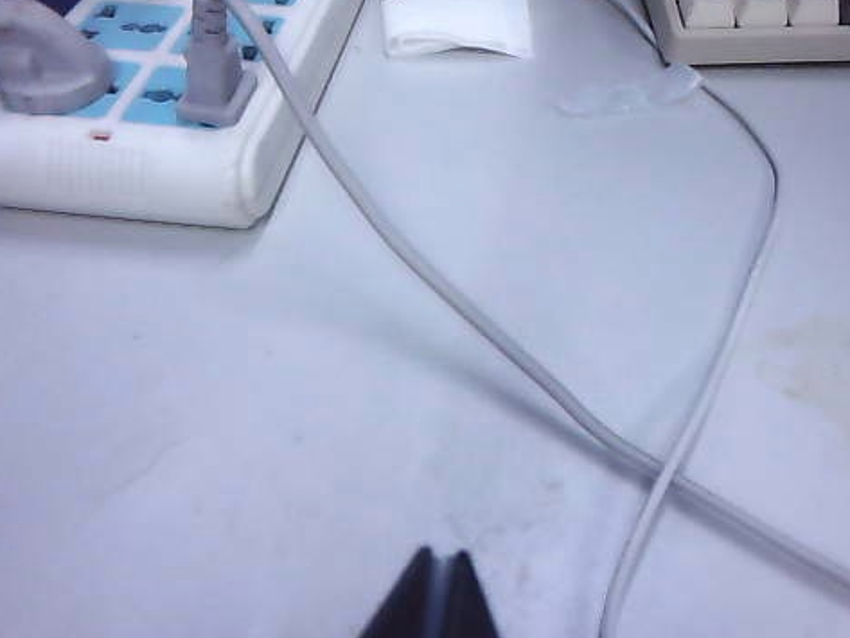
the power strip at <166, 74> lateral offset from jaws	left: 12.1 cm
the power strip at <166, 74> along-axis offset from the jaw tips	22.1 cm
